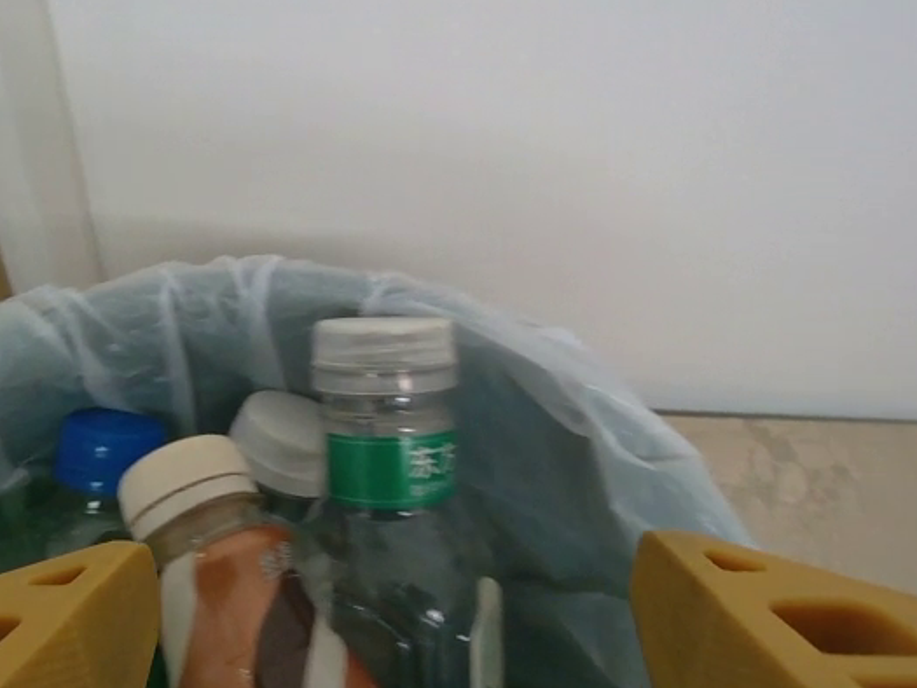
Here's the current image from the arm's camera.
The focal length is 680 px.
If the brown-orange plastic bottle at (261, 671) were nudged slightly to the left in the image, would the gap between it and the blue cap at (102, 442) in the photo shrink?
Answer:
yes
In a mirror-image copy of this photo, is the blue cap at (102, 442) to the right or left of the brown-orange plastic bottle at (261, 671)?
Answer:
right
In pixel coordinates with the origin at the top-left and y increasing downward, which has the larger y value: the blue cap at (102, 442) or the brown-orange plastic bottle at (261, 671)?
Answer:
the brown-orange plastic bottle
